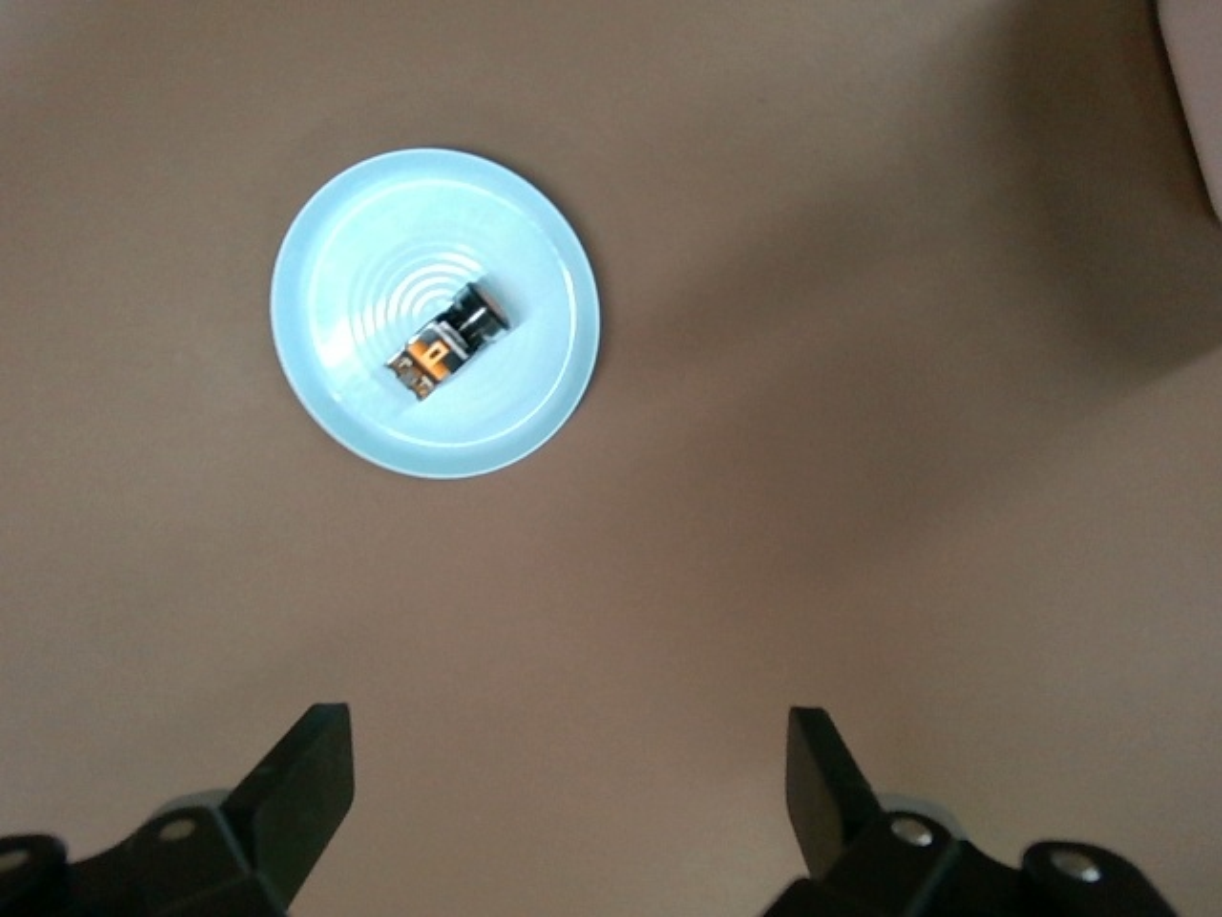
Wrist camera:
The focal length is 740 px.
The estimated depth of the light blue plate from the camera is 16.4 inches.
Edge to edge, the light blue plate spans 7.3 inches.
